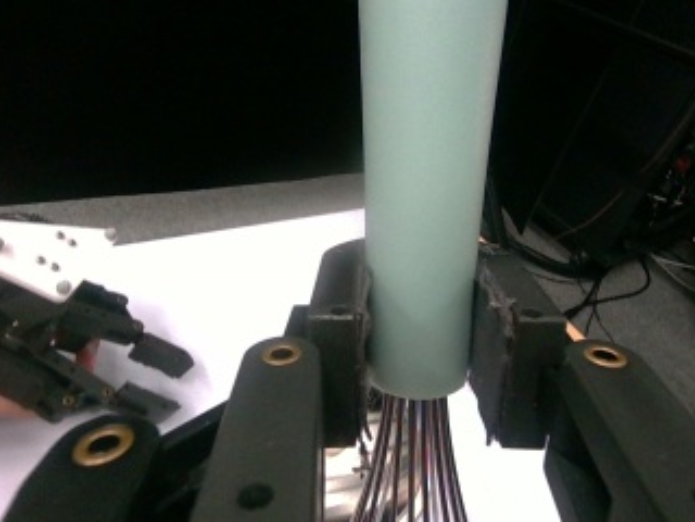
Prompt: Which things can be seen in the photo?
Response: A pale green handle with thin wires, two black grippers, a white surface, a grey carpeted floor and some dark cables.

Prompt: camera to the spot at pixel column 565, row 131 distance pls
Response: 1.23 meters.

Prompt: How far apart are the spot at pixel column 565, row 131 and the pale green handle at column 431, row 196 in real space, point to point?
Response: 1.32 meters.

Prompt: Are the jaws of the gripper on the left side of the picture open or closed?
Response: Open

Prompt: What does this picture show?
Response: A black robotic gripper holds a pale green cylindrical handle with thin metal wires coming out of its lower end, above a white surface.

